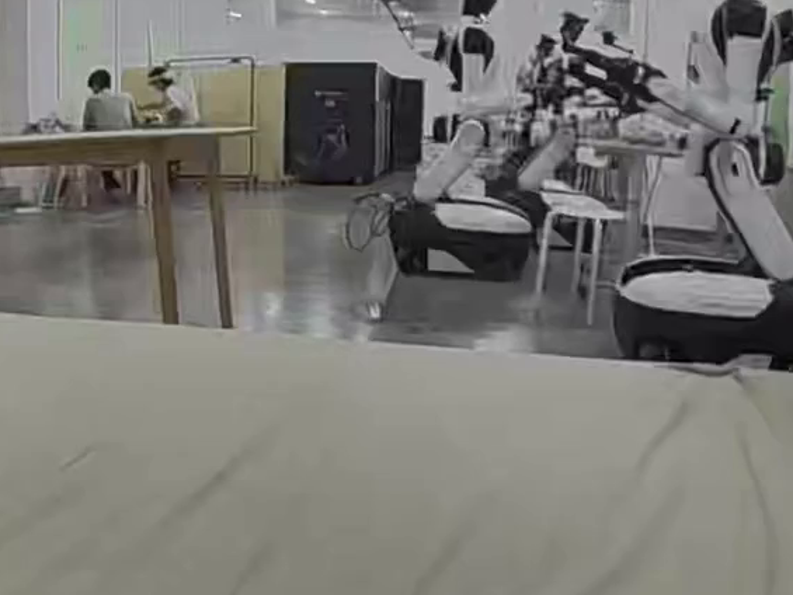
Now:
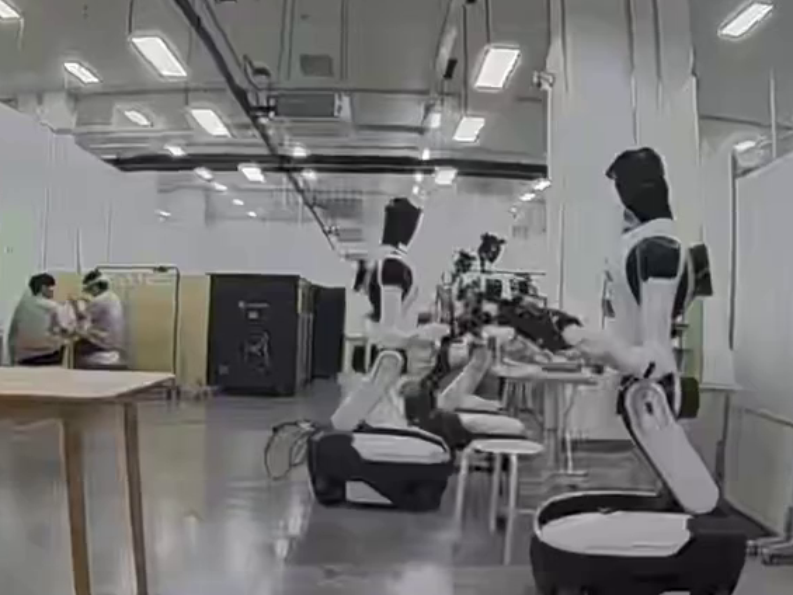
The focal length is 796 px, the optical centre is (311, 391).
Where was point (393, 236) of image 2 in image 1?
[473, 7]
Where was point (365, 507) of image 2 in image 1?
[447, 275]
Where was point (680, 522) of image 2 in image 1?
[762, 286]
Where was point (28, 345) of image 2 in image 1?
[103, 139]
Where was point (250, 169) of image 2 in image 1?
out of view
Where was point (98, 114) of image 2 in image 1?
out of view
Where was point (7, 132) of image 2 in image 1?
out of view
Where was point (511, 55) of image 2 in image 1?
out of view
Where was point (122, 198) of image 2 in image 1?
out of view
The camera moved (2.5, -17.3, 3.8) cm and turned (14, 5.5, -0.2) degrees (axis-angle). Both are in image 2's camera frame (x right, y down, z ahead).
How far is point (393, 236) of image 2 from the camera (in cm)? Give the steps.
Same point in image 1: (473, 7)
Lens distortion: too large to triangulate
Estimated depth ≈ 392.7 cm
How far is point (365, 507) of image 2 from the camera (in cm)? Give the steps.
Same point in image 1: (447, 275)
Lens distortion: small
Corrected for the turn = (447, 275) rotated by (-14, -5.5, 0.2) degrees = (369, 471)
Parallax in y = 471 - 507 = -36 px
Pixels from centre = 471 - 391 = 80 px
Depth = (focal length · move down - pixels from centre · move ahead) / parallax = (796 · (-17.3) - 80 · 3.8) / (-36) = (-13770.8 - 304) / (-36) = -14074.8 / (-36) = 391.0 cm
